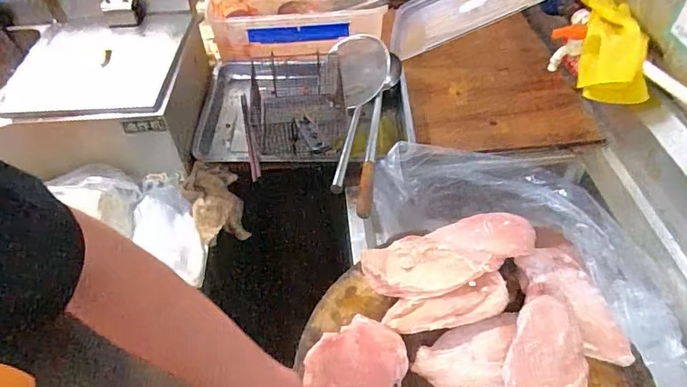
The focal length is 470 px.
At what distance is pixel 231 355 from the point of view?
46.1 cm

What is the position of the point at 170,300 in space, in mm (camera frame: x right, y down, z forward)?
(-163, 101, 446)

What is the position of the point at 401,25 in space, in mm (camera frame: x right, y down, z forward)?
(149, -435, 1226)

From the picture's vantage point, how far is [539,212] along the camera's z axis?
37.32 inches

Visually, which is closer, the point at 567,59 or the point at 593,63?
the point at 593,63

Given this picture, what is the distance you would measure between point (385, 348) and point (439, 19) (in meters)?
0.85

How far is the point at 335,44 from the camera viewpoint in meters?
1.06

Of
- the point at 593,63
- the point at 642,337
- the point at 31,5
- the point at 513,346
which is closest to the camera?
the point at 513,346

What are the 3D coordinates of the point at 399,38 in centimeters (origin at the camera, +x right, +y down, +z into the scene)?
(14.5, -40.0, 122.0)

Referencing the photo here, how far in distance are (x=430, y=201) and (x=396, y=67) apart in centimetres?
30.0

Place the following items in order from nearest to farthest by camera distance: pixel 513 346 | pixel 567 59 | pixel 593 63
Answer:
pixel 513 346 < pixel 593 63 < pixel 567 59

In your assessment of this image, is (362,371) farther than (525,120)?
No

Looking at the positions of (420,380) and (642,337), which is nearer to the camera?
(420,380)

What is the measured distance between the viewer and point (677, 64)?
76.9 cm

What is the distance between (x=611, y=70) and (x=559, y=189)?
228 millimetres

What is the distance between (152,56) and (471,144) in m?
0.66

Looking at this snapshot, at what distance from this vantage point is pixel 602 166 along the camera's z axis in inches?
34.66

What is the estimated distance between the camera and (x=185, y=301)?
0.45 metres

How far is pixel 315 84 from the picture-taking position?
42.67 inches

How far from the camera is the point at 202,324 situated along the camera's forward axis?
0.46 metres

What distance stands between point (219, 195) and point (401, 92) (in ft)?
1.50

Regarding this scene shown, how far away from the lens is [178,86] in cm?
94.6

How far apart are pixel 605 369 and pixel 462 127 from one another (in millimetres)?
544
